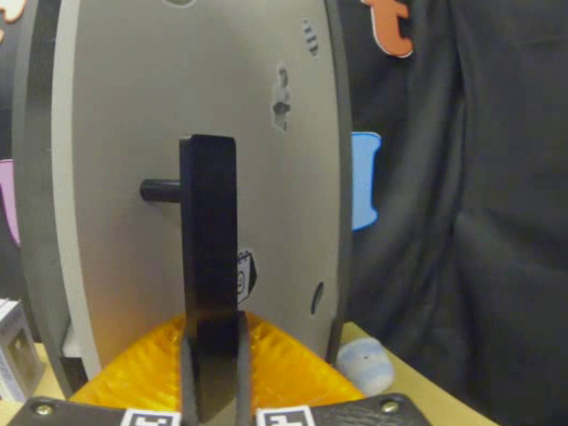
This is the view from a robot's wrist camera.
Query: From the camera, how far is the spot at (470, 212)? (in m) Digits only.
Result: 1.218
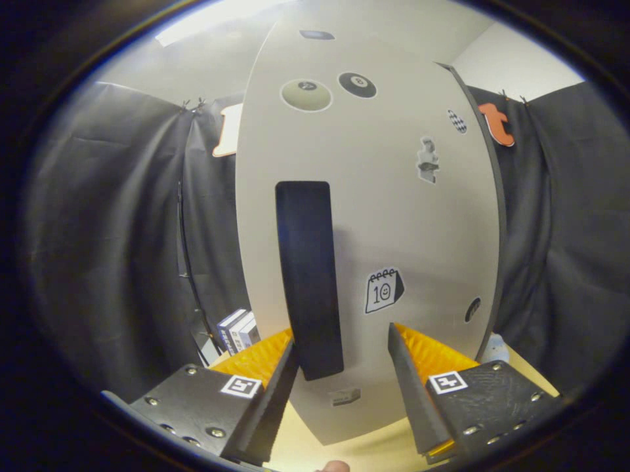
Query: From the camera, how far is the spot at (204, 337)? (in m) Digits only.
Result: 0.883
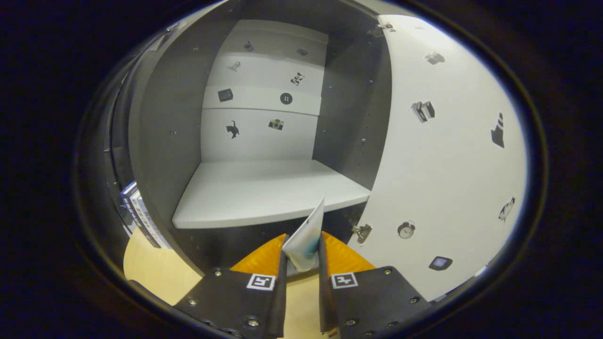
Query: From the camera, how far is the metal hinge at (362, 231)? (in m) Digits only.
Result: 0.305
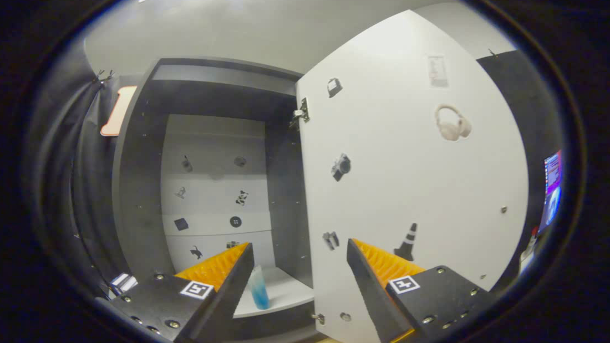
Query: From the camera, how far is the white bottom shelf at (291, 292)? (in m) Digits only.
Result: 0.368
